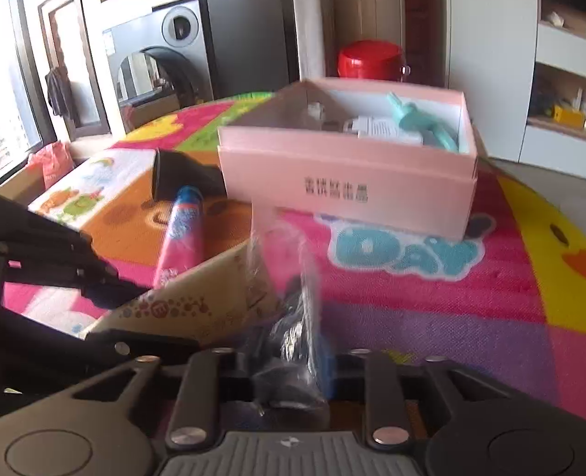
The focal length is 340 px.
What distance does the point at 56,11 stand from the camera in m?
1.332

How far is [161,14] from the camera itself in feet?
3.803

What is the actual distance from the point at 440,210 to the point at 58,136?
2485 mm

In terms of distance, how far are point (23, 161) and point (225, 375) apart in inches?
94.47

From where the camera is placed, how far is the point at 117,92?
56.82 inches

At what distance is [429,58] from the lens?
5.009 feet

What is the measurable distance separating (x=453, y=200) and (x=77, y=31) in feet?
6.859

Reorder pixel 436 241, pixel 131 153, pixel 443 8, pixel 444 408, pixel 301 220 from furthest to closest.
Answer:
1. pixel 443 8
2. pixel 131 153
3. pixel 301 220
4. pixel 436 241
5. pixel 444 408

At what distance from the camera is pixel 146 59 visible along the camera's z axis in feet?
4.101

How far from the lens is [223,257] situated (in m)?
0.178

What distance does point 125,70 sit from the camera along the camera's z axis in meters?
1.338

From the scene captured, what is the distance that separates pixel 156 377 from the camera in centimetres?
7.9

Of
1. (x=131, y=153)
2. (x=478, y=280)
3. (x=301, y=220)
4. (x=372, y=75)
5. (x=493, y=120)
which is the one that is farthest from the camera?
(x=493, y=120)

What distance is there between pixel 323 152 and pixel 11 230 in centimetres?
20.4

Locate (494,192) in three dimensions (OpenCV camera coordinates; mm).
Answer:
(193, -45, 287)

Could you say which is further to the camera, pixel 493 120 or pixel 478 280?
pixel 493 120

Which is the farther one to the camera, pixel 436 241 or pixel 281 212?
pixel 281 212

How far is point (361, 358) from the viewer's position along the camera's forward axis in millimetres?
89

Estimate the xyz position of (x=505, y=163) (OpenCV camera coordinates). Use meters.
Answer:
(1.098, -0.395, 1.506)

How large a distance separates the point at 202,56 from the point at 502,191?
4.340 ft

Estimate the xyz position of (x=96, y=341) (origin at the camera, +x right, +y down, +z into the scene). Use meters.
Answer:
(-0.086, 0.044, 0.127)

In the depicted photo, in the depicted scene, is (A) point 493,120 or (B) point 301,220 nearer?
(B) point 301,220

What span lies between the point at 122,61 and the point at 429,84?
1.532 metres
